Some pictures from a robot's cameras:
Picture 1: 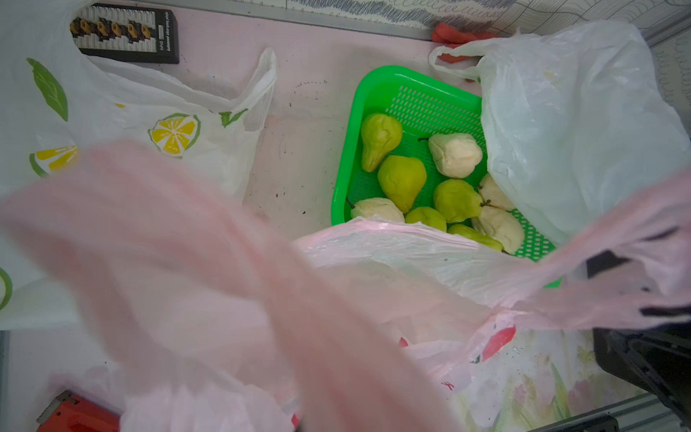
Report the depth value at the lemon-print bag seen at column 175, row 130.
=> It's roughly 0.29 metres from the lens.
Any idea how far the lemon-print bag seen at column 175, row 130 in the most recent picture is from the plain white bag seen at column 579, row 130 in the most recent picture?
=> It's about 0.53 metres.
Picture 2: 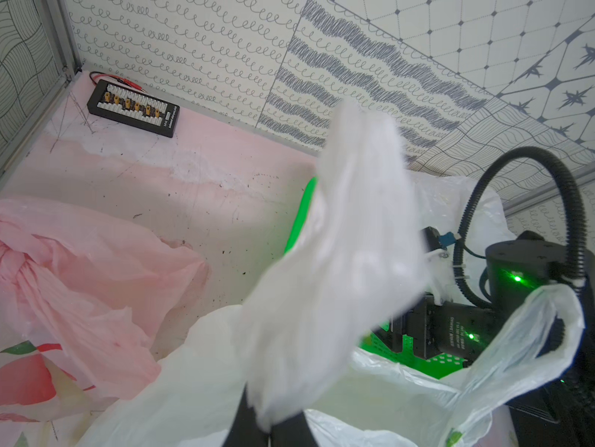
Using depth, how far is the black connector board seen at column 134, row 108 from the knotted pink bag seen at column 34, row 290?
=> approx 0.37 metres
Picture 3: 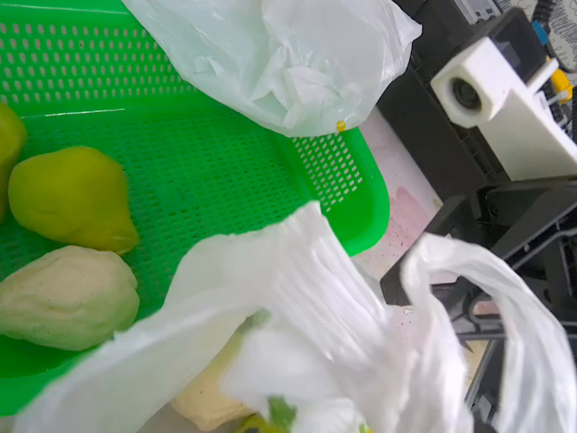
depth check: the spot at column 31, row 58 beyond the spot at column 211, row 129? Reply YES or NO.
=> NO.
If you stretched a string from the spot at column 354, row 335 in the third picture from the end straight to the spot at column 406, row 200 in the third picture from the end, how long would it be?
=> Around 0.27 metres, point to point.
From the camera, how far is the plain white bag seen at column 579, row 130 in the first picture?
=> I'd say 0.34 metres.
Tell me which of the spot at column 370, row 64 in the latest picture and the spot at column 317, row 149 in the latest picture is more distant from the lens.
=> The spot at column 317, row 149 in the latest picture is the more distant one.
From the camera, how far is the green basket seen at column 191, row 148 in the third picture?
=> Its depth is about 0.44 metres.
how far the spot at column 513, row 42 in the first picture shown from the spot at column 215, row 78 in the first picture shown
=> Approximately 0.45 metres.
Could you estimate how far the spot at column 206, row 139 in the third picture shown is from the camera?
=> Roughly 0.45 metres.
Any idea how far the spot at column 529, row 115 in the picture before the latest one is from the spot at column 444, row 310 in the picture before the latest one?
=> approx 0.51 metres
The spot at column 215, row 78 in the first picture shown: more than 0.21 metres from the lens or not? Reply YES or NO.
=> YES.
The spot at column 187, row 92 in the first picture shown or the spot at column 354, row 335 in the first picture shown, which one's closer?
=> the spot at column 354, row 335 in the first picture shown
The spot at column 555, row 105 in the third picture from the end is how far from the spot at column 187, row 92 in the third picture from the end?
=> Close to 0.52 metres.
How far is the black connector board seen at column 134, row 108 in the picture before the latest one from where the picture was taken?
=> The black connector board seen at column 134, row 108 in the picture before the latest one sits about 0.43 metres away.
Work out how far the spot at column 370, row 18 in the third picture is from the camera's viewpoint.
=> About 0.38 metres.
